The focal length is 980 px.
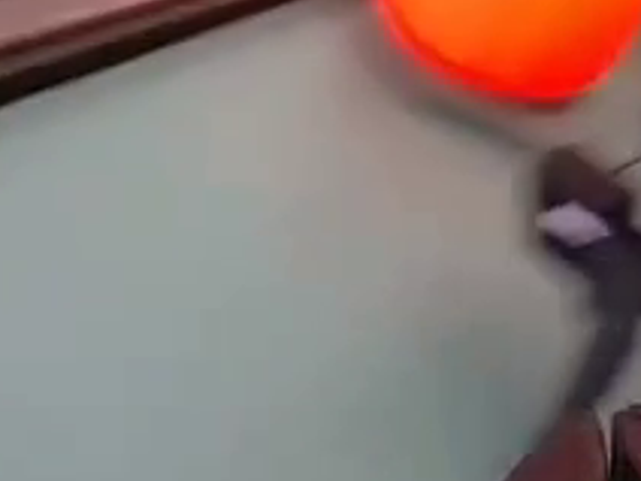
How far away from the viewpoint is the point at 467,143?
0.472 metres

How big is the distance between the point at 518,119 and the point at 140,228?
0.722ft

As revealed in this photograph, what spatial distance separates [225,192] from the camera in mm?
400

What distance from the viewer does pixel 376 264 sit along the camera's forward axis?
391mm

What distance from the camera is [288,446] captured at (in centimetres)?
31.7

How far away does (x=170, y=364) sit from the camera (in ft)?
1.084

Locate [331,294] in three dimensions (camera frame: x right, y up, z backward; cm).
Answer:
(0.5, -2.0, -37.3)

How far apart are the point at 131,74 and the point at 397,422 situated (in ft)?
0.648

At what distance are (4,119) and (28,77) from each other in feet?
0.078

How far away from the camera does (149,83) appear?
1.435 ft

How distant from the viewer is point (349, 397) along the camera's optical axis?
1.108ft

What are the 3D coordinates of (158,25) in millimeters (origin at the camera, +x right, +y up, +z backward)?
(-69, 96, -465)

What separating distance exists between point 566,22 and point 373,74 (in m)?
0.112

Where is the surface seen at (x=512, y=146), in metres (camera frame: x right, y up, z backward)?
(0.096, 0.047, -0.484)

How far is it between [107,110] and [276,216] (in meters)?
0.081

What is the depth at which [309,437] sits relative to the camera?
12.68 inches

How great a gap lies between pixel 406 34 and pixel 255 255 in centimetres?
23.5

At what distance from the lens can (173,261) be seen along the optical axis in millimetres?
364
